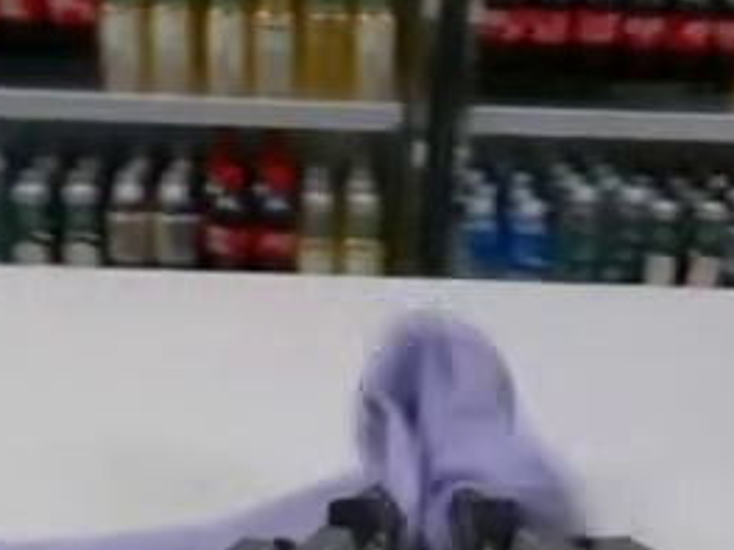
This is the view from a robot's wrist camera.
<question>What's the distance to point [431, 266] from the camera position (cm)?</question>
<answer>Somewhere near 139.6cm.</answer>
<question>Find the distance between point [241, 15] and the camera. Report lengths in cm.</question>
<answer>Maybe 132.7cm.</answer>
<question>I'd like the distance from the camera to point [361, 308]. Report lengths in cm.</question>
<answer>Depth: 59.0cm.</answer>
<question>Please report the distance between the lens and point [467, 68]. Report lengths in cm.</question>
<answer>I'd say 127.8cm.</answer>
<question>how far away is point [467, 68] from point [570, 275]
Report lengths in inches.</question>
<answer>~16.2in</answer>
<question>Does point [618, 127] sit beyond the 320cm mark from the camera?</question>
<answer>no</answer>
